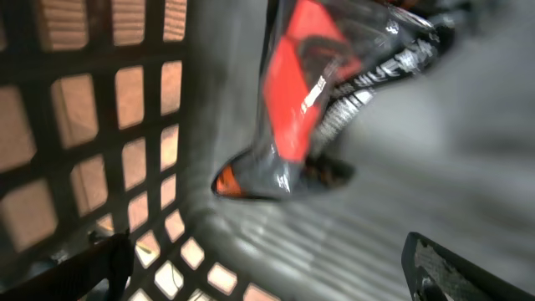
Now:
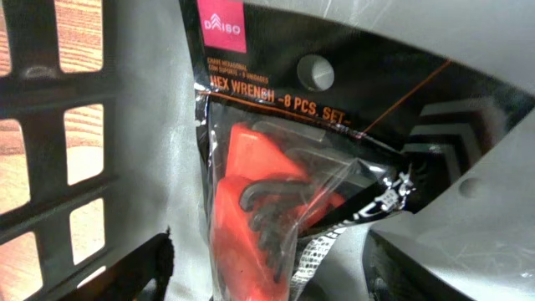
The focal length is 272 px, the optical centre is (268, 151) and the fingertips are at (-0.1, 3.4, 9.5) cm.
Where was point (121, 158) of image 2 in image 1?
[196, 33]
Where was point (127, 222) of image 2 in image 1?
[195, 98]
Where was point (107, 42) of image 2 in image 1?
out of view
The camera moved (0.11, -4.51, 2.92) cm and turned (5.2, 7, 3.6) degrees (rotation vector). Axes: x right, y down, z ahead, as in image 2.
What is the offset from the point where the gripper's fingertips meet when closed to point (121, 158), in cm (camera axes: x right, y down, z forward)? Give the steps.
In image 1: (196, 33)
Lens distortion: small
With the camera's turn undone = (196, 33) rotated by (-5.2, -7, -3.6) degrees = (156, 63)
Disparity in y = 63 − 158 = -95 px
Pixels from centre = 63 − 151 = -88 px
Depth = (focal length × move down − pixels from centre × move ahead) ÷ disparity = (272 × (-4.51) − (-88) × 2.92) ÷ (-95) = (-1226.72 − (-256.96)) ÷ (-95) = -969.76 ÷ (-95) = 10.2 cm
Right of the camera = (x − centre x) × depth ÷ focal length = (121 − 268) × 10.2 ÷ 272 = -5.5 cm
Down from the camera = (y − centre y) × depth ÷ focal length = (158 − 151) × 10.2 ÷ 272 = 0.3 cm
Offset = (right, down, depth) − fingertips = (-5.5, 0.3, 10.2) − (-0.1, 3.4, 9.5) = (-5.4, -3.1, 0.7) cm
Is that point where the fingertips would close? no
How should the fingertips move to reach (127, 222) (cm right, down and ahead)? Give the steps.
In image 1: (195, 98)
Lens distortion: small
With the camera's turn undone = (195, 98) rotated by (-5.2, -7, -3.6) degrees = (157, 127)
Disparity in y = 127 − 222 = -95 px
Pixels from centre = 127 − 151 = -24 px
Depth = (focal length × move down − pixels from centre × move ahead) ÷ disparity = (272 × (-4.51) − (-24) × 2.92) ÷ (-95) = (-1226.72 − (-70.08)) ÷ (-95) = -1156.64 ÷ (-95) = 12.2 cm
Right of the camera = (x − centre x) × depth ÷ focal length = (127 − 268) × 12.2 ÷ 272 = -6.3 cm
Down from the camera = (y − centre y) × depth ÷ focal length = (222 − 151) × 12.2 ÷ 272 = 3.2 cm
Offset = (right, down, depth) − fingertips = (-6.3, 3.2, 12.2) − (-0.1, 3.4, 9.5) = (-6.2, -0.2, 2.7) cm
Is that point where the fingertips would close? no
